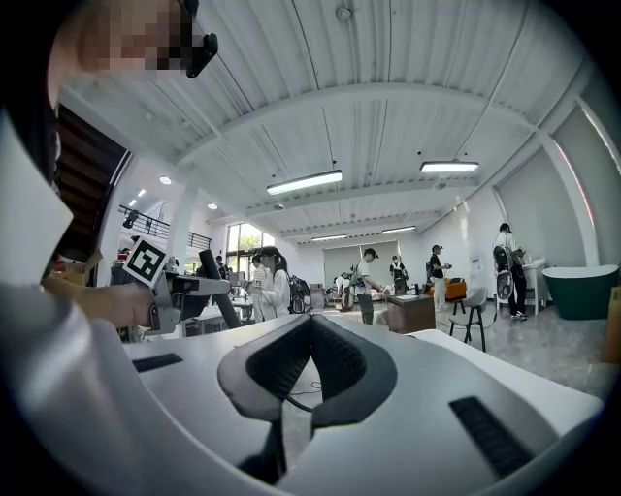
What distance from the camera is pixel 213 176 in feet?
7.351

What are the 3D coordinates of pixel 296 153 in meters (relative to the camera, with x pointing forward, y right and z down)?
(1.991, -0.201, -1.370)

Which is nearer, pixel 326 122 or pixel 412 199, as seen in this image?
pixel 326 122

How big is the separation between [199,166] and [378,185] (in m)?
3.370

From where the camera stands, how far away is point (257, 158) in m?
2.005

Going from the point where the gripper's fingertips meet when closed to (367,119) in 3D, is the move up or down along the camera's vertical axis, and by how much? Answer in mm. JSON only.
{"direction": "up", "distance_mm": 1616}

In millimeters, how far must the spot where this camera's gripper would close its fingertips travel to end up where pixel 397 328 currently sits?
2565

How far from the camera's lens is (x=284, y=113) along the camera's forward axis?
1199 mm

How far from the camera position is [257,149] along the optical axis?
184.5cm

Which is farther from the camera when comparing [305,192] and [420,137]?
[305,192]

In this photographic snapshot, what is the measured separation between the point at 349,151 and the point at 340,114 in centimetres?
64.7

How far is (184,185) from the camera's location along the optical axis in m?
1.789

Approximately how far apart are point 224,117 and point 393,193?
10.181 feet

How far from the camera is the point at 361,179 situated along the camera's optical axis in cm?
264.1

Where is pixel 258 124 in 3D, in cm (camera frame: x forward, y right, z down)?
(128.2, -55.5, -130.7)

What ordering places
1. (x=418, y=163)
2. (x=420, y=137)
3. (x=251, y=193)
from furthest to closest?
(x=251, y=193) → (x=418, y=163) → (x=420, y=137)

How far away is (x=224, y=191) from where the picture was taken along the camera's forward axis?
2644 mm

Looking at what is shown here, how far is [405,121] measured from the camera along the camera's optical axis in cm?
137.1

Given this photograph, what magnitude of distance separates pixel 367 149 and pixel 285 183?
1.364m

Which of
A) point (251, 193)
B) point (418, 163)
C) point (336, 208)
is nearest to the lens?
point (418, 163)

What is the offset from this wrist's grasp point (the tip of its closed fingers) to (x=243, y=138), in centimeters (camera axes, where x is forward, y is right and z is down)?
(150.5, -88.5, -148.3)

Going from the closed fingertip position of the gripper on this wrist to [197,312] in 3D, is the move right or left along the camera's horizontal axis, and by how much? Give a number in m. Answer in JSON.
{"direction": "left", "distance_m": 0.224}

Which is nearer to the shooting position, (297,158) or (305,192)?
(297,158)

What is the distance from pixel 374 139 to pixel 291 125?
115.1 cm

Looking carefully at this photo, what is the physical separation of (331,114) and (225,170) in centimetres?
187.7

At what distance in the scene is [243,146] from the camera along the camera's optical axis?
1.753 metres

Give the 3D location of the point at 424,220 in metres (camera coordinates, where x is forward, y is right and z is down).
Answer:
(4.199, 3.871, -0.825)
